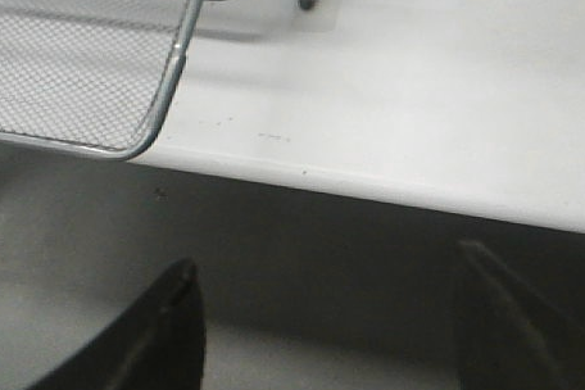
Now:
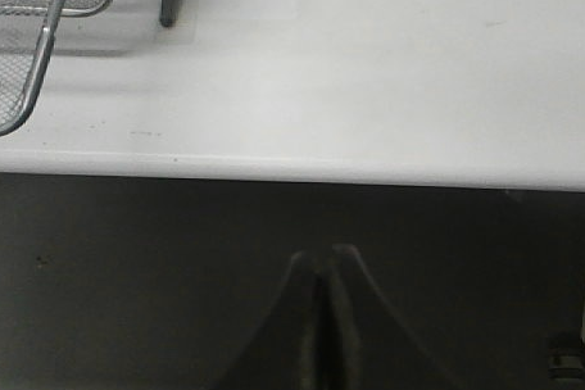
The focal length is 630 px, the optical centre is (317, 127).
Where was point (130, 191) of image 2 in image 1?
hidden
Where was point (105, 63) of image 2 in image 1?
[236, 48]
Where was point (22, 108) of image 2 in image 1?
[145, 134]
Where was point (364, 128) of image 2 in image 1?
[533, 159]
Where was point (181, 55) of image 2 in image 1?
[320, 45]
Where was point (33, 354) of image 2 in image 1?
[148, 278]
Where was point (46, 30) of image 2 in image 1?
[178, 46]
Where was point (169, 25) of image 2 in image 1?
[309, 7]
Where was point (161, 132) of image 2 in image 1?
[291, 137]
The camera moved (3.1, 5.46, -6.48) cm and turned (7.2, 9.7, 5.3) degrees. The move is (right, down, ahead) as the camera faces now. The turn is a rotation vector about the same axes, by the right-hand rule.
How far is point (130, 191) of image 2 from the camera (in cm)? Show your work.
Match in image 1: hidden, so can't triangulate
Depth ≈ 113.1 cm
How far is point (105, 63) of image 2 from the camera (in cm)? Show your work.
Match in image 1: (236, 48)
Lens distortion: small
Without the rotation = (236, 48) rotated by (-7.2, -9.7, -5.3) degrees = (122, 139)
Shift in y = 139 − 63 = 76 px
Pixels from centre = 139 − 127 = 12 px
Depth = (focal length × move down − pixels from centre × move ahead) ÷ shift = (630 × 5.46 − 12 × (-6.48)) ÷ 76 = (3439.8 − (-77.76)) ÷ 76 = 3517.56 ÷ 76 = 46.3 cm
